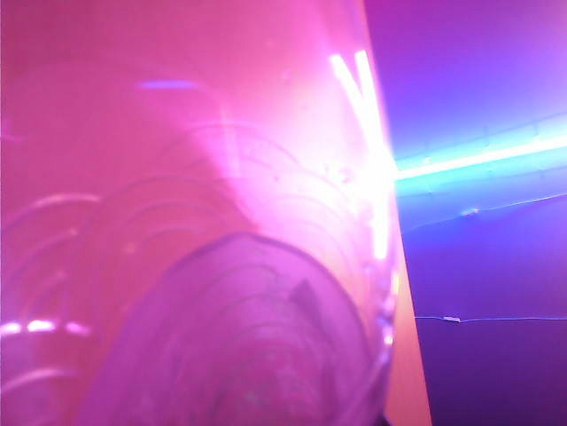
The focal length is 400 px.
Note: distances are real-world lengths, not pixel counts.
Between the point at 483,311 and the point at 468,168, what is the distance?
0.550 m

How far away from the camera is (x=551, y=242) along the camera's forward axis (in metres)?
1.445

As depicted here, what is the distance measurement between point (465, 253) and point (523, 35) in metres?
0.833

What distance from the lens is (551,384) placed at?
142.9 cm

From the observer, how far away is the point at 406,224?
1699 millimetres

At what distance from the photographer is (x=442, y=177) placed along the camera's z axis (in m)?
1.624

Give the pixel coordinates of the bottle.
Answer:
(194, 265)

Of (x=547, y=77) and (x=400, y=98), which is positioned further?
(x=400, y=98)

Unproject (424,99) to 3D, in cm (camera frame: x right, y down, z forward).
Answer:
(55.8, -45.8, 165.8)

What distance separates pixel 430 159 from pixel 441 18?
56.2 centimetres

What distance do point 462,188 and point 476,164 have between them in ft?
0.336

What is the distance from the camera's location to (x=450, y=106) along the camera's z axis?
1.609 meters

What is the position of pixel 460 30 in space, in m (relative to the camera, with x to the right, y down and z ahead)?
(0.673, -0.709, 1.588)

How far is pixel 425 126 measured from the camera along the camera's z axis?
1655mm

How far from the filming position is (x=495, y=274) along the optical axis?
60.15 inches

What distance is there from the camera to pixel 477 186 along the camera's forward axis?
1561 mm
